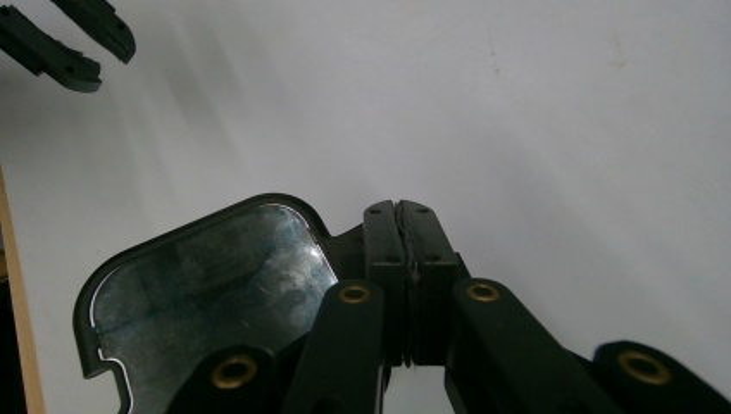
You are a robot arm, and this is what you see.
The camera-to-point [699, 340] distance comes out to 0.17m.
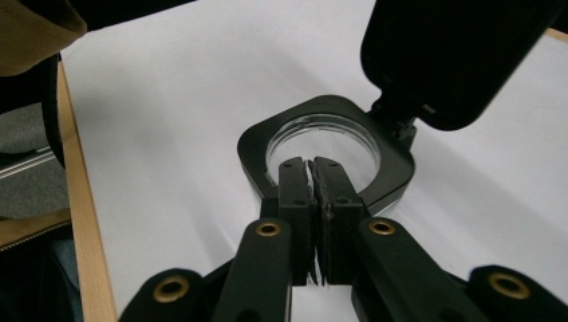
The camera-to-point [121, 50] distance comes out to 0.37m.
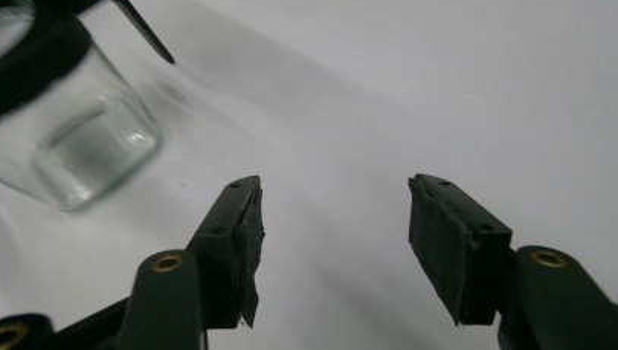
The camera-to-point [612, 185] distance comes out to 0.16m.
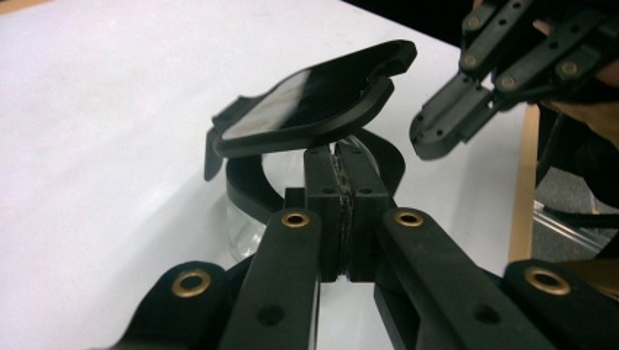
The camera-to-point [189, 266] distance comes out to 0.06m.
